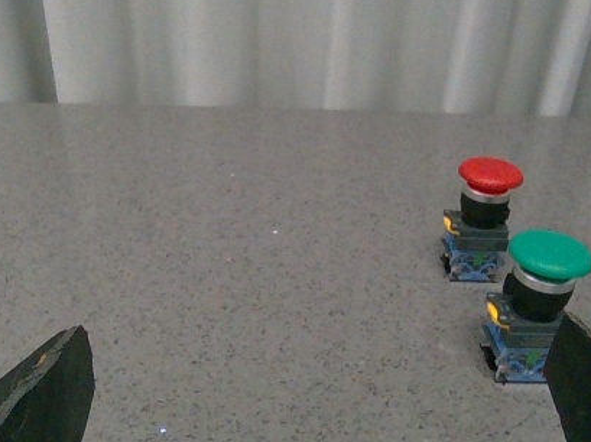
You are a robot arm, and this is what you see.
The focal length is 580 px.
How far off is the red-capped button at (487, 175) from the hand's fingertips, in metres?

0.284 m

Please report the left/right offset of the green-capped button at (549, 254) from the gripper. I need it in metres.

right: 0.128 m

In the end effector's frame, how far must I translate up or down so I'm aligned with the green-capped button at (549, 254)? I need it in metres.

down: 0.083 m

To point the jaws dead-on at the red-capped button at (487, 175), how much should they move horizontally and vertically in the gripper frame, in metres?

right: 0.130 m / down: 0.085 m

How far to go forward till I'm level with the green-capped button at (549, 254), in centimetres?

14.7 cm

